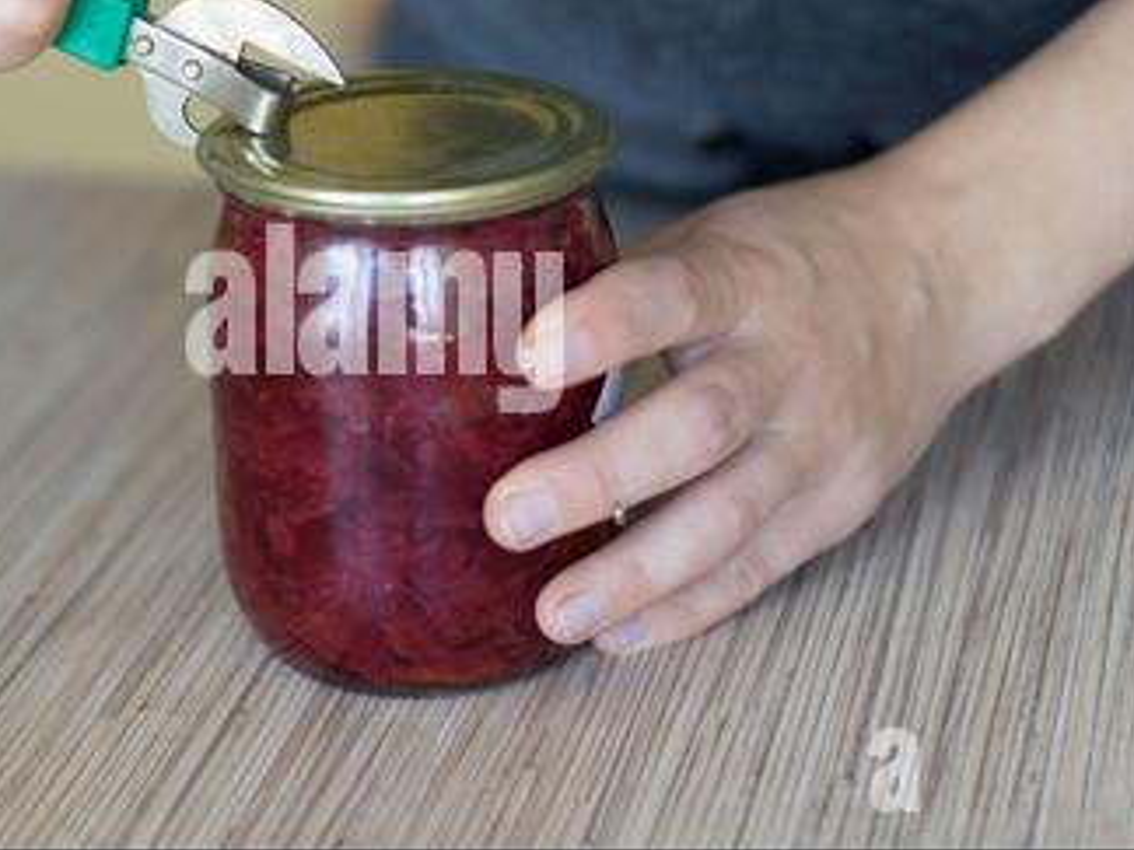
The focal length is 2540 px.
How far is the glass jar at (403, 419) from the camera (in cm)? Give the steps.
Edge pixels: (399, 68), (399, 691)
Physical size ≈ 18.4 cm
Size in pixels = 691 - 68 = 623 px
Distance = focal length × physical size / size in pixels = 2540 × 18.4 / 623 = 75.0 cm
